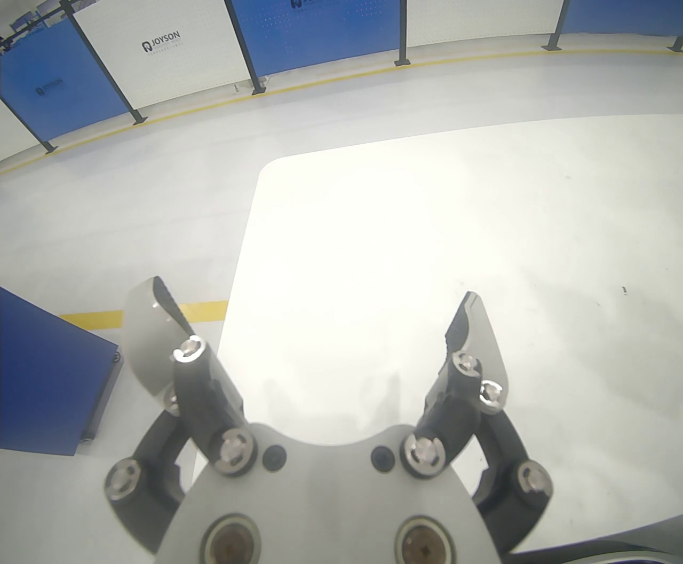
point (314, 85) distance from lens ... 2606 millimetres
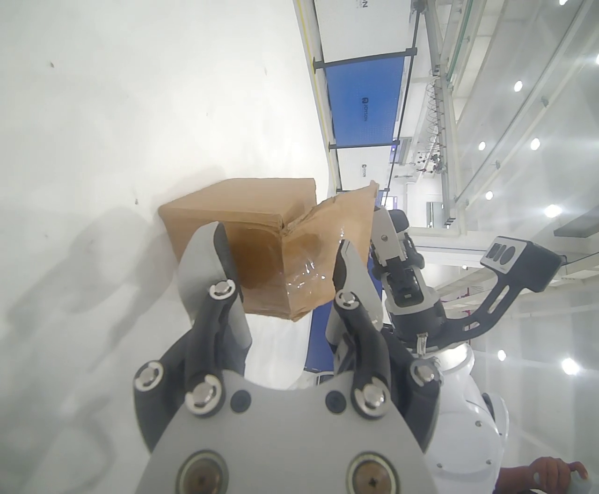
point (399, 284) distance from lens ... 212 millimetres
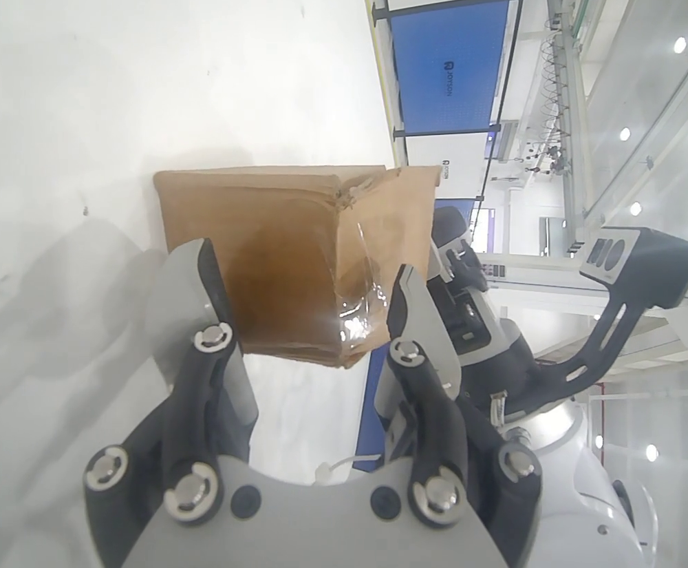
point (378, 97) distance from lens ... 506 millimetres
